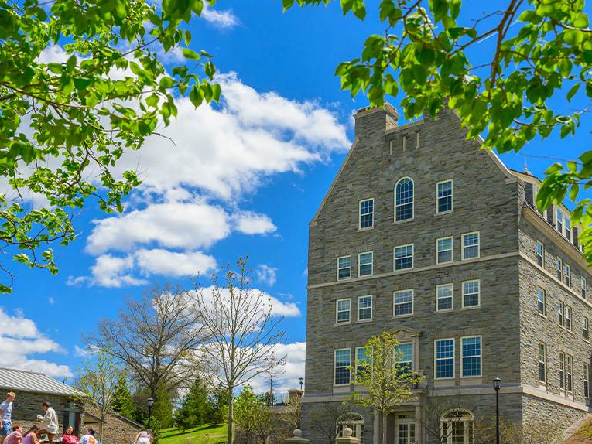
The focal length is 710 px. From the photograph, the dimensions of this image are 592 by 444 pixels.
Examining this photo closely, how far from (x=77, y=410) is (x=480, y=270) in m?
24.3

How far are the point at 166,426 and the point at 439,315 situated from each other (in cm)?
3430

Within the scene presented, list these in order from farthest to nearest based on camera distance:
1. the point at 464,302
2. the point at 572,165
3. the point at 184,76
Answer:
the point at 464,302 → the point at 184,76 → the point at 572,165

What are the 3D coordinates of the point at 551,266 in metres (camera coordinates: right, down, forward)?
(14.60, 2.55, 40.18)

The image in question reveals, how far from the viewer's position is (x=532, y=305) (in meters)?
37.0

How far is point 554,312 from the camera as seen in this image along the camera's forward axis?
39.8 meters

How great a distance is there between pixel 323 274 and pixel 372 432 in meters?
9.99

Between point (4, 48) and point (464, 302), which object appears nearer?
point (4, 48)

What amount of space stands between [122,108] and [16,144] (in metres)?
1.19

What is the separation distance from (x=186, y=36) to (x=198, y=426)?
6734 centimetres

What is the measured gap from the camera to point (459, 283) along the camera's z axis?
3768 cm

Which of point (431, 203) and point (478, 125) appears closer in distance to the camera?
point (478, 125)

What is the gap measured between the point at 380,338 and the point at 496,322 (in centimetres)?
629

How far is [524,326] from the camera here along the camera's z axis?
3551cm

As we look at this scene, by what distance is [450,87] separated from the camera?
5.99m

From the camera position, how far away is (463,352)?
3658cm

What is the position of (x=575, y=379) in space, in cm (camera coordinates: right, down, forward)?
(1654, 933, 4160)

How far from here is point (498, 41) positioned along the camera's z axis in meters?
5.91

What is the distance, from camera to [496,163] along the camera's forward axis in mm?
37775

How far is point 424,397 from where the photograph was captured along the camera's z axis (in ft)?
121

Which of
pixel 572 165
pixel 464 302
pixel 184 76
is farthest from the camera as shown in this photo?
pixel 464 302

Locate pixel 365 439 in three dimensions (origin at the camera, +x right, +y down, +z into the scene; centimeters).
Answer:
(372, 1160, 3801)

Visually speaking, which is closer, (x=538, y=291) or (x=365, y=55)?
(x=365, y=55)
